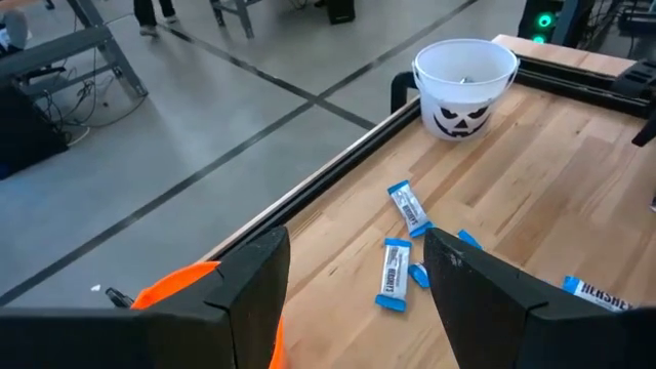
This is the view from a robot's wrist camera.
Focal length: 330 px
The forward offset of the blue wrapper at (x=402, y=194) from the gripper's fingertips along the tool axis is 34.2 centimetres.
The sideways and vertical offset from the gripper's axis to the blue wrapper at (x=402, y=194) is 9.0 centimetres to the right and 11.4 centimetres down.
